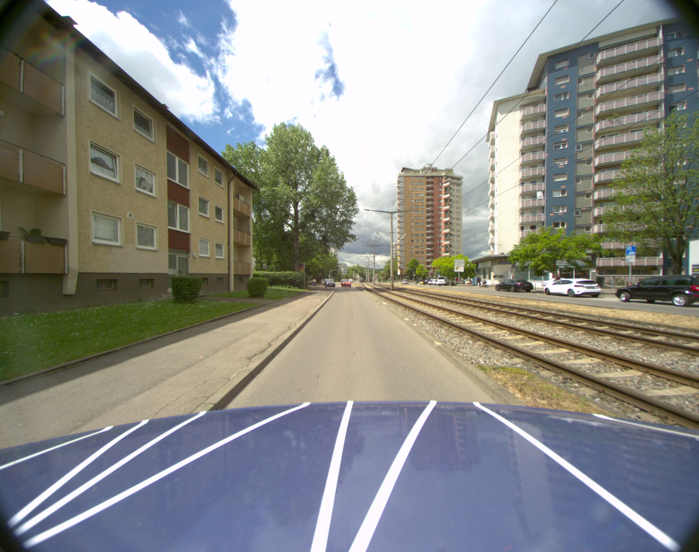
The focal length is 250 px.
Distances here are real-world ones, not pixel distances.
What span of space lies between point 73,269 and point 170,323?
4.71 metres

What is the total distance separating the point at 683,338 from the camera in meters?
6.74

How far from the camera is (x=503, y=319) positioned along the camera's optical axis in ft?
33.2

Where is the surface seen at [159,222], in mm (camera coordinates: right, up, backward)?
(-10039, 2933, -12850)

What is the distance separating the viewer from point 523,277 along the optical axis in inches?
1425

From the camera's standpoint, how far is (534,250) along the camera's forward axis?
23.4 metres

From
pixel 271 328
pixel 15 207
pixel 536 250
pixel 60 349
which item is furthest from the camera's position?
pixel 536 250

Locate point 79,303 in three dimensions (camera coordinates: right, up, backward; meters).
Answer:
(-10.17, -0.92, -9.20)

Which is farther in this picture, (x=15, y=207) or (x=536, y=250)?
(x=536, y=250)

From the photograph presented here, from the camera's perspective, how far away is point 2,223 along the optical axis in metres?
7.88

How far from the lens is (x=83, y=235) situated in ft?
30.6

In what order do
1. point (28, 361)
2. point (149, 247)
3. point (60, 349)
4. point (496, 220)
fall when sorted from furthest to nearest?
point (496, 220), point (149, 247), point (60, 349), point (28, 361)

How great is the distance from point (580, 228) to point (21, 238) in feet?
199

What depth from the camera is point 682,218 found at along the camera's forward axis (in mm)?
25040

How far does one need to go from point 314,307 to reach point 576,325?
11.0 meters

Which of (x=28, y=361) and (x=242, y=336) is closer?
(x=28, y=361)

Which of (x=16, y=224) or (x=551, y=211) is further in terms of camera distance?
(x=551, y=211)

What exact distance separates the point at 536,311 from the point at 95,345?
15843 mm

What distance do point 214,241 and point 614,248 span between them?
185 feet

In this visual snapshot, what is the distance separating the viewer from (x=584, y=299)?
18692 mm

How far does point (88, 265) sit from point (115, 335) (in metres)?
5.73

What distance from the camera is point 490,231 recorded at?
54.8 meters

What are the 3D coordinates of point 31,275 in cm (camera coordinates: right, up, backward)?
(-1000, 11, -767)
